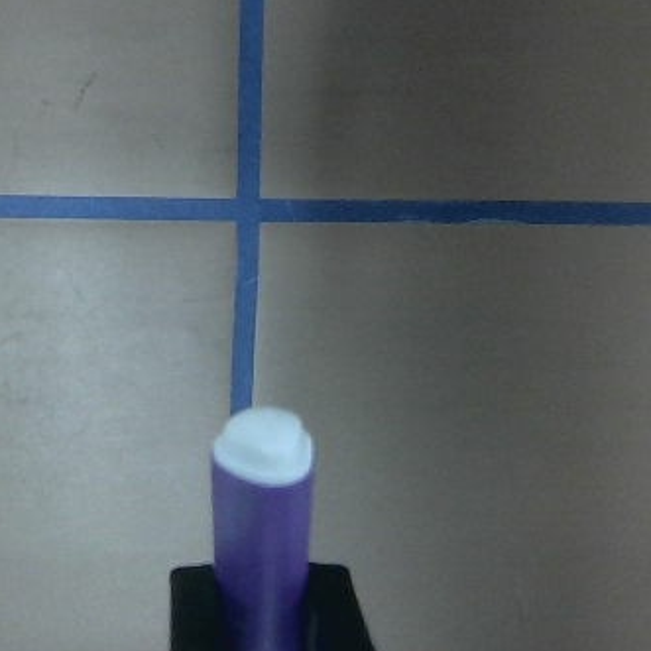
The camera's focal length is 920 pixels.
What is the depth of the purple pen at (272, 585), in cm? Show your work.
True size ≈ 1.3 cm
Edges: (219, 585), (303, 585)
Size in pixels = 303 − 219 = 84 px
Depth = focal length × true size / size in pixels = 920 × 1.3 / 84 = 14.2 cm
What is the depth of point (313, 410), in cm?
42.7
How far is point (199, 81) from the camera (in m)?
0.384
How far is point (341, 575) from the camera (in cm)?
14.8
